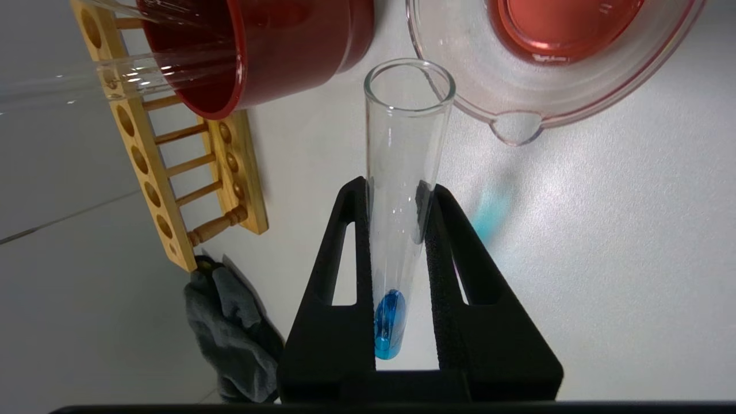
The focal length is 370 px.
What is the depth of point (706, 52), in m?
0.12
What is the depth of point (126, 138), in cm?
27.0
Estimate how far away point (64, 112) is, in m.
0.40
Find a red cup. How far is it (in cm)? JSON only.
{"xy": [300, 39], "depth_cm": 15.9}
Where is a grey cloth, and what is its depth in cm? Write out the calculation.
Position in the image: (223, 315)
Edge pixels: (200, 350), (264, 322)
Size in the image = sqrt((264 - 200)**2 + (350 - 322)**2) = 70 px
Actual size ~ 9.0 cm
Depth = focal length * actual size / size in the image = 370 * 9.0 / 70 = 47.6 cm
